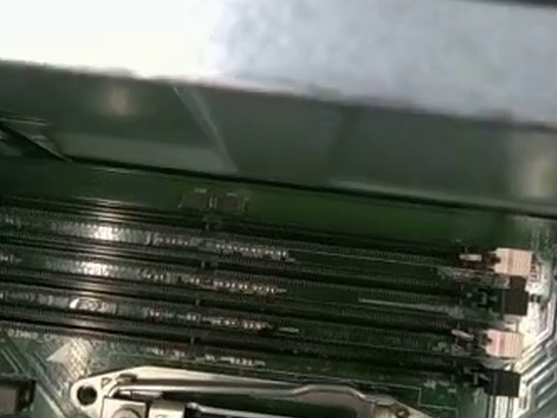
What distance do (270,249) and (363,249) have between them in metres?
0.025

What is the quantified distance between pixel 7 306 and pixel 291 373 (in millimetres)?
79

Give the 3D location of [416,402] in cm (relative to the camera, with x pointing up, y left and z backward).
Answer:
(-5.3, -3.8, -18.1)

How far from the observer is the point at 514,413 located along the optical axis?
0.595 feet

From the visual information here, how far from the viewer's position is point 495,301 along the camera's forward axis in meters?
0.169

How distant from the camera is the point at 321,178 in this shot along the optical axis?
0.174 meters

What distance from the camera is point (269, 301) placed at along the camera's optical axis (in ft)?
0.595

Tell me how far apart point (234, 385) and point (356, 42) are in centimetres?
15.5

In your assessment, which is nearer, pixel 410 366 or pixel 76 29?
pixel 76 29

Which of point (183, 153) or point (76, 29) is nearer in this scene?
point (76, 29)

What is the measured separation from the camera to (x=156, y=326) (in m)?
0.181

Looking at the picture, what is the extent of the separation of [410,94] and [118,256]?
15.6cm

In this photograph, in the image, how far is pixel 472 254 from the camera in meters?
0.180

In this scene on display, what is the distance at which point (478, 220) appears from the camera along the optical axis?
18.3 centimetres

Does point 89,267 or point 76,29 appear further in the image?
point 89,267

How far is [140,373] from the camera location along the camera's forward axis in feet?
0.595

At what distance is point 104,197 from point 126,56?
0.502 ft

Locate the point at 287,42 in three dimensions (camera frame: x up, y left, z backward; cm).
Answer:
(0.9, -0.1, -3.6)

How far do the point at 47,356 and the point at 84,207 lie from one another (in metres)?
0.042

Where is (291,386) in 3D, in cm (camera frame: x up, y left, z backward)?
(-4.8, -0.3, -17.9)

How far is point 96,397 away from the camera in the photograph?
181mm
